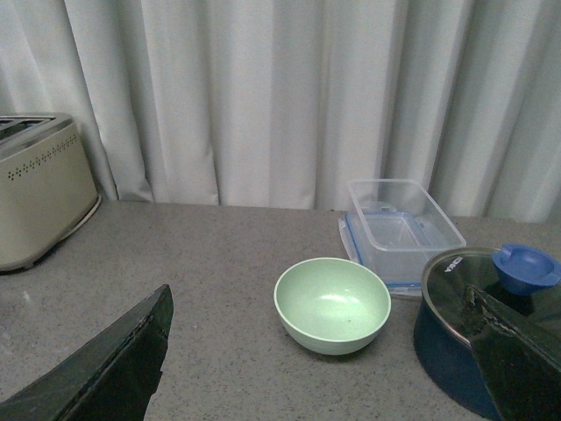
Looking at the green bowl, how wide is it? roughly 13.0 centimetres
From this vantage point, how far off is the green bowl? Roughly 44.9 centimetres.
